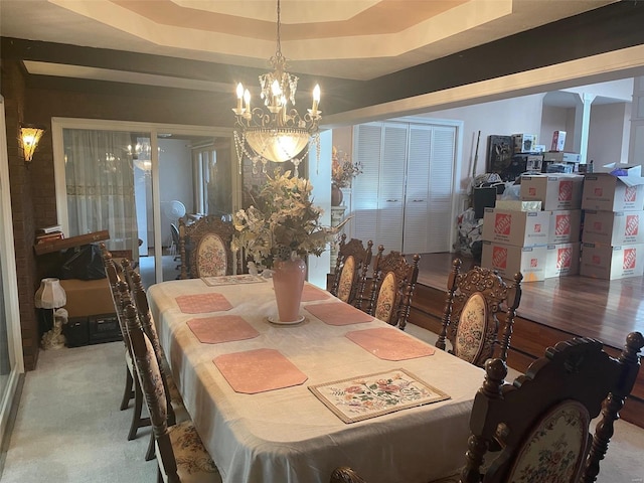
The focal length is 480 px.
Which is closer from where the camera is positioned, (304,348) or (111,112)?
(304,348)

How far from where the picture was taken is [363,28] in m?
3.47

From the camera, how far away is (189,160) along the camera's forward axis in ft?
23.2

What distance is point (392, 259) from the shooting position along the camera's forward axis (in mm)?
2932

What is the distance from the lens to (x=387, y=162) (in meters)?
7.07

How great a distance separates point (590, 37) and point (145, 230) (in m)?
4.58

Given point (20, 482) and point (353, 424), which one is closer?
point (353, 424)

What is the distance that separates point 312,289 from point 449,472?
70.3 inches

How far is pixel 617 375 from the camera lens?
3.81 feet

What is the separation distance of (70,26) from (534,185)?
488 cm

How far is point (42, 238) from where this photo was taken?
4227mm

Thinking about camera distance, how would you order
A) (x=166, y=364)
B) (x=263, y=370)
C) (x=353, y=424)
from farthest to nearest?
(x=166, y=364) → (x=263, y=370) → (x=353, y=424)

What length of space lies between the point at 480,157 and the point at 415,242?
1.82 meters

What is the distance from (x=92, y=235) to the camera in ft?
14.7

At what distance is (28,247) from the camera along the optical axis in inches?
150

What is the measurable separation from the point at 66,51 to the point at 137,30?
2.04 feet

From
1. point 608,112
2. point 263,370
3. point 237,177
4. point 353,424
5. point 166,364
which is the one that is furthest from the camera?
point 608,112

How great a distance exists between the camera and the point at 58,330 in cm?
417

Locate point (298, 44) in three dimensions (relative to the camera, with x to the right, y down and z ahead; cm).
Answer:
(-18, -154, 371)

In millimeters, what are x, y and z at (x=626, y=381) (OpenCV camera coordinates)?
(751, 346, 1173)

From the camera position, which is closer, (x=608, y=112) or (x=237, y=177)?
(x=237, y=177)

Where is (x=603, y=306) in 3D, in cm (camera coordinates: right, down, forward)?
(263, 61, 445)

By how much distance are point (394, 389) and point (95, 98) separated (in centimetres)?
456
